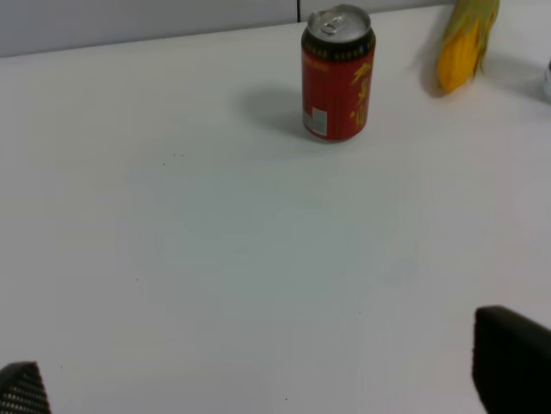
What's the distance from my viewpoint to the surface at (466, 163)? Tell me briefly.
Roughly 48.4cm from the viewpoint.
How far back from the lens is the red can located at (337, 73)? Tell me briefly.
It's 43.8cm away.
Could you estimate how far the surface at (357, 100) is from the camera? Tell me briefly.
Maybe 46.9cm.
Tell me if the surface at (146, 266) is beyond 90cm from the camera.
No.
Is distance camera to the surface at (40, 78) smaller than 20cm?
No.
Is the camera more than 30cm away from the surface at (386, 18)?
Yes.
